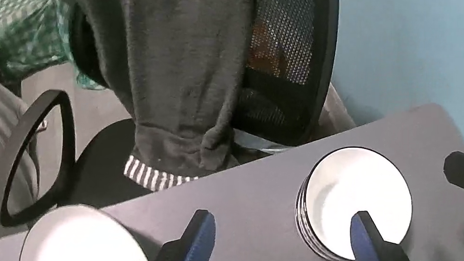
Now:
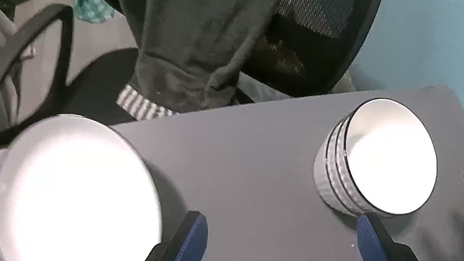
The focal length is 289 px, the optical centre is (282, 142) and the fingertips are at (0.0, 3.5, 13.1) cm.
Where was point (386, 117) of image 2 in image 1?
[353, 163]
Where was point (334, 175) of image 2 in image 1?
[305, 231]
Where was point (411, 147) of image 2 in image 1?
[384, 186]
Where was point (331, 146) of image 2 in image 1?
[299, 202]
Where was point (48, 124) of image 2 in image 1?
[56, 213]
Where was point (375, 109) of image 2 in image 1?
[339, 158]
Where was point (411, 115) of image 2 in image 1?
[378, 157]
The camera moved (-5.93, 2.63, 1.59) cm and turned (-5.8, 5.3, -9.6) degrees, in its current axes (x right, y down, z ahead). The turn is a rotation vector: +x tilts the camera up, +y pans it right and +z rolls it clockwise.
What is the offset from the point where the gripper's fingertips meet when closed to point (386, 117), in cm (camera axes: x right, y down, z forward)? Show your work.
Same point in image 1: (353, 163)
Lens distortion: small
Without the rotation = (353, 163) rotated by (5.8, -5.3, 9.6) degrees = (323, 143)
Parallax in x = 323 - 386 = -63 px
Pixels from centre = 323 - 282 = 41 px
Depth = (focal length × move right - pixels from centre × move ahead) / parallax = (289 × (-5.93) - 41 × 1.59) / (-63) = (-1713.77 - 65.19) / (-63) = -1778.96 / (-63) = 28.2 cm
Right of the camera ≈ 10.7 cm
Down from the camera ≈ -2.6 cm
From the fingertips = (right, down, depth) - fingertips = (10.7, -2.6, 28.2) - (0.0, 3.5, 13.1) = (10.7, -6.1, 15.1) cm
If I closed now, would that point be between the fingertips? no
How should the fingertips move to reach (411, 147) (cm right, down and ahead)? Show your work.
Same point in image 1: (384, 186)
Lens distortion: large, but it mostly cancels out here
Without the rotation = (384, 186) rotated by (5.8, -5.3, 9.6) degrees = (348, 169)
Parallax in x = 348 - 411 = -63 px
Pixels from centre = 348 - 282 = 66 px
Depth = (focal length × move right - pixels from centre × move ahead) / parallax = (289 × (-5.93) - 66 × 1.59) / (-63) = (-1713.77 - 104.94) / (-63) = -1818.71 / (-63) = 28.9 cm
Right of the camera ≈ 13.8 cm
Down from the camera ≈ 0.5 cm
From the fingertips = (right, down, depth) - fingertips = (13.8, 0.5, 28.9) - (0.0, 3.5, 13.1) = (13.8, -3.0, 15.8) cm
If I closed now, would that point be between the fingertips? no
